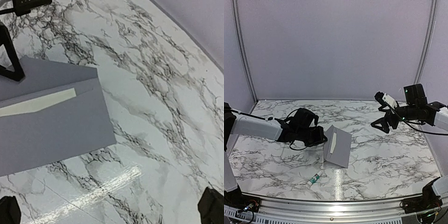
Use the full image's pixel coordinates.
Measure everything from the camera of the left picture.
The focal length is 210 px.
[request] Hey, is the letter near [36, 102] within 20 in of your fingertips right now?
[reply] Yep
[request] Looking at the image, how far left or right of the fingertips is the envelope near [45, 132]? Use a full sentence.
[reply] The left/right gap between the gripper fingers and the envelope near [45, 132] measures 9 cm left.
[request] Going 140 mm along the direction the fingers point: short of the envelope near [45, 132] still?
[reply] Yep
